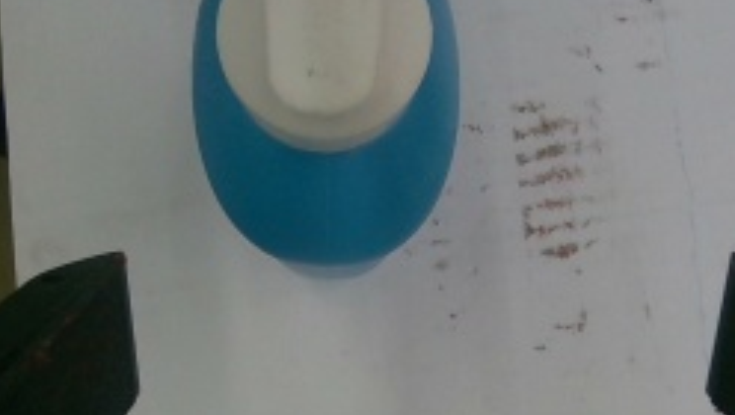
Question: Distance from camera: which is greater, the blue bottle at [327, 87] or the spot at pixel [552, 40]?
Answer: The spot at pixel [552, 40] is more distant.

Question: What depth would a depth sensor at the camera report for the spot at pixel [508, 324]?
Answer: Roughly 28.4 cm from the viewpoint.

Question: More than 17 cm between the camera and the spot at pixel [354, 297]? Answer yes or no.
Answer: yes

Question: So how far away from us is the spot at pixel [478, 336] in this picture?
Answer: 28.3 cm from the camera.

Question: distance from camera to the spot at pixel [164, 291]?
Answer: Roughly 27.8 cm.

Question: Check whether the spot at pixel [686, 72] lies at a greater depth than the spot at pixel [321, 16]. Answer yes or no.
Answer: yes

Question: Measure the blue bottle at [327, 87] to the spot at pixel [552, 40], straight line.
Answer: Around 23.6 cm, point to point.

